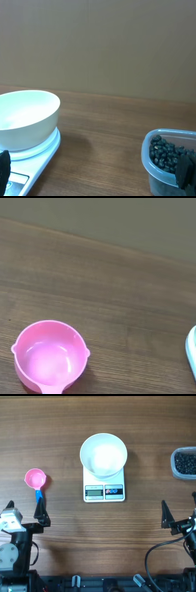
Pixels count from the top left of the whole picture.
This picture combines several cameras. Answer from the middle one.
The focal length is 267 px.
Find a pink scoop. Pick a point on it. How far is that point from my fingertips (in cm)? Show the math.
Where the fingertips would meet: pixel (97, 364), depth ≈ 9.5 cm
Pink scoop: pixel (49, 357), depth ≈ 29.7 cm
Forward = object depth − fingertip depth = 29.7 − 9.5 = 20.2 cm
Right of the fingertips ≈ -5.5 cm
Down from the fingertips ≈ 6.3 cm
Straight-line distance = √(forward² + right² + down²) = √(20.2² + (-5.5)² + 6.3²) = 21.9 cm
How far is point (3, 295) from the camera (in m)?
0.38
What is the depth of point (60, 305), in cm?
39.1
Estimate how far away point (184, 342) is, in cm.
39.2
